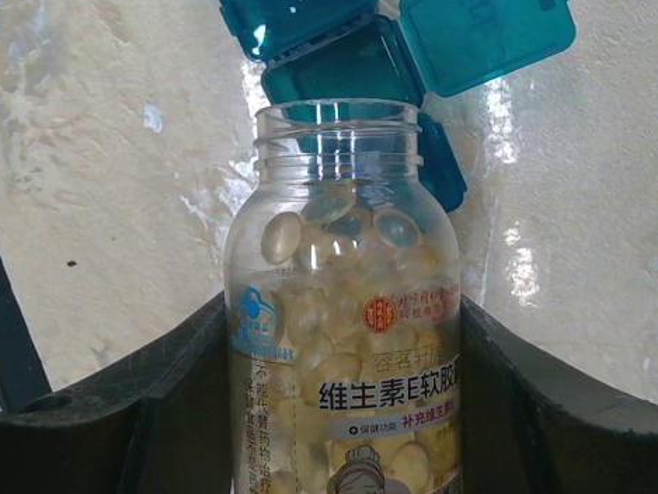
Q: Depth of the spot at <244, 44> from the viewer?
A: It's about 14.4cm away.
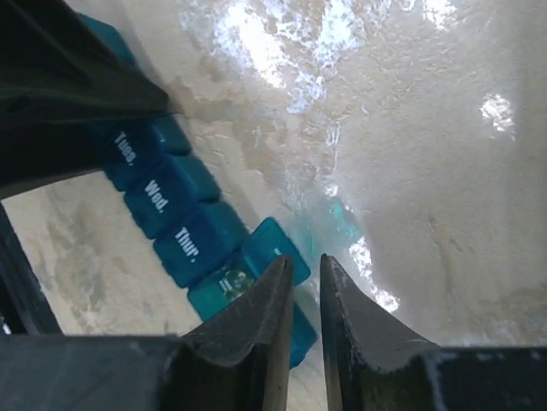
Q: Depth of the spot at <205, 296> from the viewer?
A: It's about 21.3cm away.
